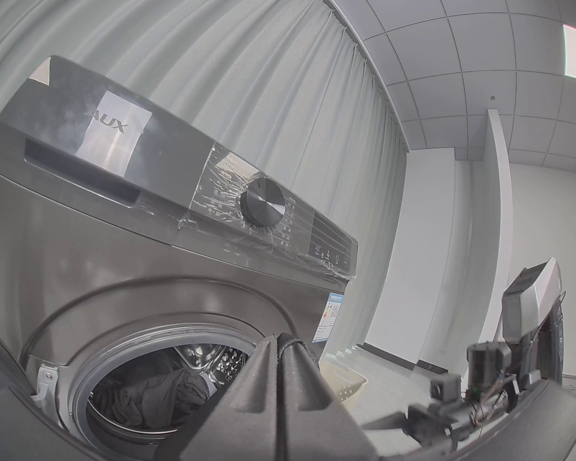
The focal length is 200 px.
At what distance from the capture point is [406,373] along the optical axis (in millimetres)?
1660

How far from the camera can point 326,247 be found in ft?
1.137

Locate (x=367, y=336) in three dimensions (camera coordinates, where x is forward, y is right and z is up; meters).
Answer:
(2.217, 1.030, -1.346)

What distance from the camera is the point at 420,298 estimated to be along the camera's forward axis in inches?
79.91

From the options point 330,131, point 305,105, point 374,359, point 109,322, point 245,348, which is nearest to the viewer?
point 109,322

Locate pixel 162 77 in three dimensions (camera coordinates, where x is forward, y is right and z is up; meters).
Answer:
(0.533, -0.461, 0.581)

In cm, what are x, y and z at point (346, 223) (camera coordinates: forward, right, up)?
(145.8, 44.3, 5.5)

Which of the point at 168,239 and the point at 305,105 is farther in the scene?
the point at 305,105

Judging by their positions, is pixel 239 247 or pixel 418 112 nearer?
pixel 239 247

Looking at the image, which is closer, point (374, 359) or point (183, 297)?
point (183, 297)

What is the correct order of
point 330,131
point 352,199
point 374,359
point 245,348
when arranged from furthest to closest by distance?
point 374,359 → point 352,199 → point 330,131 → point 245,348

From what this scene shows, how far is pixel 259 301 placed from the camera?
0.882ft

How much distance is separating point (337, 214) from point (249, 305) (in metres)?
1.182

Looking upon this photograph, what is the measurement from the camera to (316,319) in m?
0.363

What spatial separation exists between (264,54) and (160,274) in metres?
1.192

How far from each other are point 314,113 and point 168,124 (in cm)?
118.2

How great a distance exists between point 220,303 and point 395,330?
100.88 inches

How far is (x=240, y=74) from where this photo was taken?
75.4 cm

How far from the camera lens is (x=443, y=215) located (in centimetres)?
217.1

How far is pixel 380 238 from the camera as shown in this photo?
202.9cm

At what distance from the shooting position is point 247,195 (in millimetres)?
214

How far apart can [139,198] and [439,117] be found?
311.3 centimetres

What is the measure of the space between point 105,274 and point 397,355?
108.71 inches
